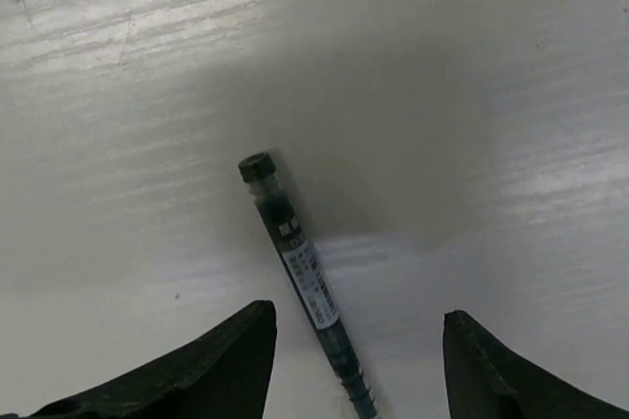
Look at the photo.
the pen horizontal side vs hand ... left
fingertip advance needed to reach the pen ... 0.6 inches
